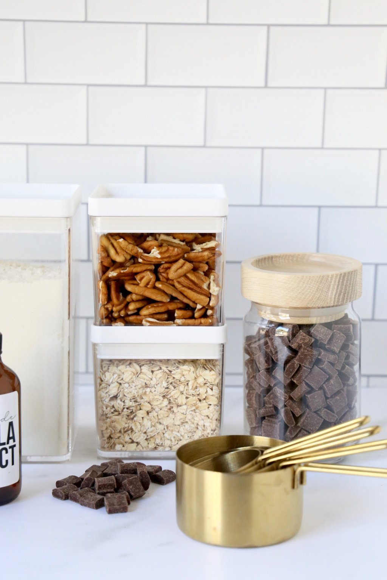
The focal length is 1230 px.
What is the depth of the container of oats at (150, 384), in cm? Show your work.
Endpoints: (94, 391), (222, 391)
True span ≈ 10.8 cm
Span in the image = 222 - 94 = 128 px
Distance from the camera = focal length · true span / span in the image = 1230 · 10.8 / 128 = 103.8 cm
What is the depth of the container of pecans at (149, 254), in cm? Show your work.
Endpoints: (158, 184), (158, 326)
True span ≈ 11.7 cm
Span in the image = 326 - 184 = 142 px
Distance from the camera = focal length · true span / span in the image = 1230 · 11.7 / 142 = 101.3 cm
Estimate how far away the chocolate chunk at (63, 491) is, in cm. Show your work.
Endpoints: (52, 496), (78, 488)
True span ≈ 2.2 cm
Span in the image = √((78 - 52)² + (496 - 488)²) = 27 px
Distance from the camera = focal length · true span / span in the image = 1230 · 2.2 / 27 = 100.2 cm
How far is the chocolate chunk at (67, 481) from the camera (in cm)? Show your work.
Endpoints: (56, 481), (82, 481)
True span ≈ 2.1 cm
Span in the image = 82 - 56 = 26 px
Distance from the camera = focal length · true span / span in the image = 1230 · 2.1 / 26 = 99.3 cm
